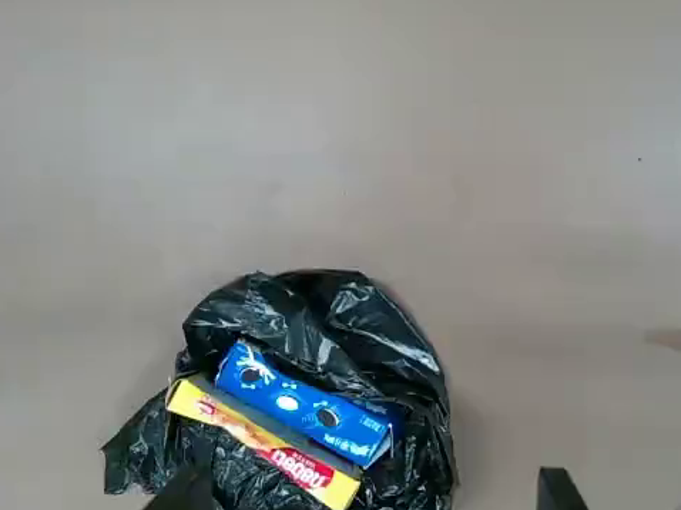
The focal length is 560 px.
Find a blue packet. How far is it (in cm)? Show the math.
Location: (334, 420)
Edges: (222, 362), (388, 449)
Size in pixels = sqrt((388 - 222)**2 + (449 - 362)**2) = 187 px
Actual size ~ 18.7 cm
Distance = focal length * actual size / size in pixels = 560 * 18.7 / 187 = 56.0 cm
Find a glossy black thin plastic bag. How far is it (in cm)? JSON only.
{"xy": [334, 331], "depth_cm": 53.5}
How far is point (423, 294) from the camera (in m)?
0.59
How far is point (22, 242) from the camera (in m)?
0.59
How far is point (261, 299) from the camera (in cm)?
48.7
